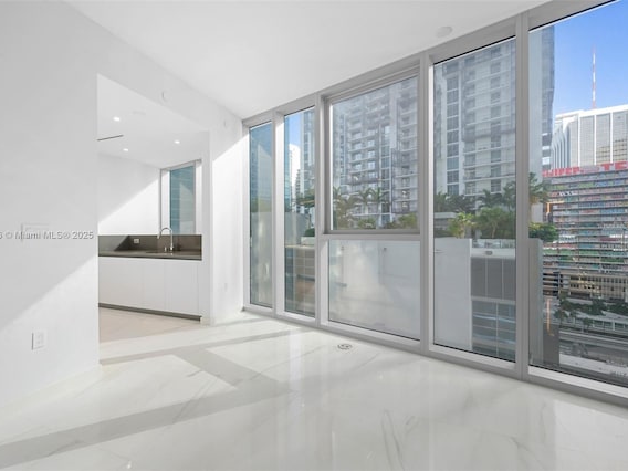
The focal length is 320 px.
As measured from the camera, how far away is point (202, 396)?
2.08 m

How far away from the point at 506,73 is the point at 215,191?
304 centimetres

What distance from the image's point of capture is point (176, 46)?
2661mm

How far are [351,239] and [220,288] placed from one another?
1736 millimetres

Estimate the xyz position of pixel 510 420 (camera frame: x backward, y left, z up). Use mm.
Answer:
(-1849, -1110, -1051)

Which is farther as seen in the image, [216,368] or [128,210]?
[128,210]

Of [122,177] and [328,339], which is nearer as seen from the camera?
[328,339]

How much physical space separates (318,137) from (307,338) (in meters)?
2.16

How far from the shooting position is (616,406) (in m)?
2.03

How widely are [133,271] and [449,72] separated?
4.42 meters

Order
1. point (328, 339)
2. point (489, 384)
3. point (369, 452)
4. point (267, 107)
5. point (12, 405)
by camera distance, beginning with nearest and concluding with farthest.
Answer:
point (369, 452) < point (12, 405) < point (489, 384) < point (328, 339) < point (267, 107)

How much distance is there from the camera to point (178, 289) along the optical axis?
4045mm

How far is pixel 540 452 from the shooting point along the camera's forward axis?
5.18ft

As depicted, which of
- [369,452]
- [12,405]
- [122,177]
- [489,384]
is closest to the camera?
[369,452]

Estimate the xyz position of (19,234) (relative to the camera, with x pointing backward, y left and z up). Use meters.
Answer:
(-1.93, 1.83, 0.00)

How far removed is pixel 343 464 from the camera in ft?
4.86

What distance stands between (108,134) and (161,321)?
2.42m

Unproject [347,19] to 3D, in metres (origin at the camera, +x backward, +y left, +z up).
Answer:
(-2.38, -0.25, 1.60)

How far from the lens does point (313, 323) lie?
3.63m

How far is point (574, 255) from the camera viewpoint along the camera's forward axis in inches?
89.2

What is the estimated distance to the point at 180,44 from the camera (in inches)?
104

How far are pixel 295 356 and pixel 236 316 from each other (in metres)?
1.50

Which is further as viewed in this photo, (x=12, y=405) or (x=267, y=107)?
(x=267, y=107)
